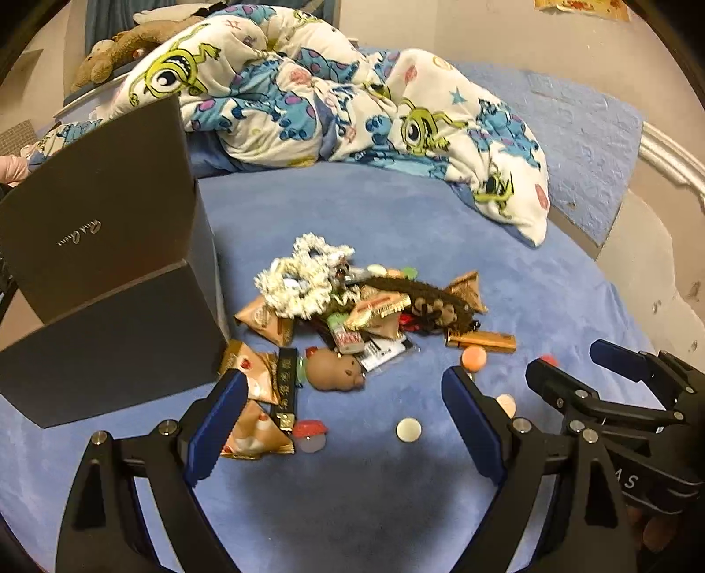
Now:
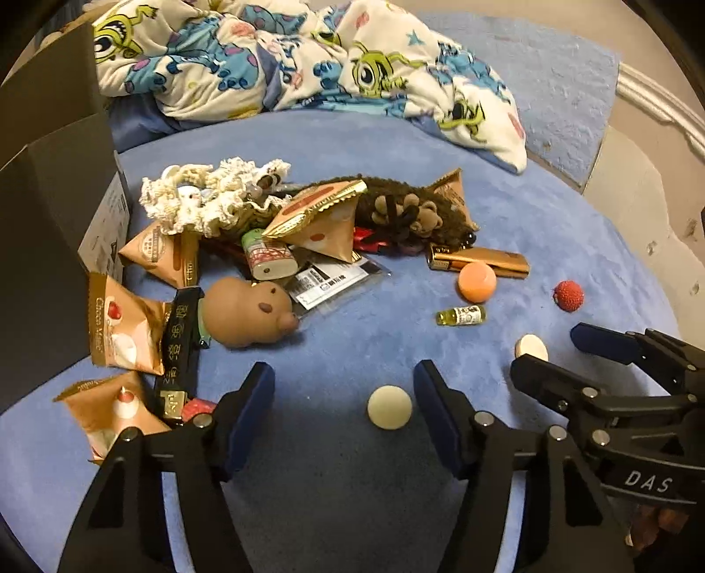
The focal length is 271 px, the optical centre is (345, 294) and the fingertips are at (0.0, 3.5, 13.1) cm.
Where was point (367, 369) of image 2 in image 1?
[399, 408]
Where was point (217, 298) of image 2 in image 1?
[319, 364]
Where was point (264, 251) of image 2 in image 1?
[345, 335]
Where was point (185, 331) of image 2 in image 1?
[290, 377]
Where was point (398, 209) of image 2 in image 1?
[429, 308]
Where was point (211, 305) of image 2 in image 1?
[314, 368]
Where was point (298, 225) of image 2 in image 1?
[367, 322]
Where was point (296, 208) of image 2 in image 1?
[366, 308]
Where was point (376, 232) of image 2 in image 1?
[413, 319]
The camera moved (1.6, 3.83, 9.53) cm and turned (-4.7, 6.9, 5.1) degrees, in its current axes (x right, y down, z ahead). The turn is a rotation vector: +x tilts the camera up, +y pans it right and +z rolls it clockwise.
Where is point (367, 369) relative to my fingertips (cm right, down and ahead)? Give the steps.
In image 1: (399, 408)
Lens distortion: small
With the camera's turn undone = (399, 408) rotated by (4.7, -6.9, -5.1) degrees = (373, 377)
Shift in y = 377 − 369 = 8 px, too small to triangulate
Depth ≈ 12.4 cm
Right of the camera = (x − centre x) × depth / focal length = (367 − 345) × 12.4 / 271 = 1.0 cm
Down from the camera = (y − centre y) × depth / focal length = (369 − 294) × 12.4 / 271 = 3.4 cm
From the fingertips = (right, down, depth) − fingertips = (1.0, 3.4, 12.4) − (0.0, 3.5, 13.1) = (1.0, -0.1, -0.7) cm
If I closed now, would that point be between the fingertips? yes
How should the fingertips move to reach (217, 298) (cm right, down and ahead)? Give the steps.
In image 1: (319, 364)
Lens distortion: too large to triangulate
Depth ≈ 11.2 cm
Right of the camera ≈ -5.7 cm
Down from the camera ≈ 0.2 cm
From the fingertips = (right, down, depth) − fingertips = (-5.7, 0.2, 11.2) − (0.0, 3.5, 13.1) = (-5.7, -3.3, -1.9) cm
If I closed now, would that point be between the fingertips? no
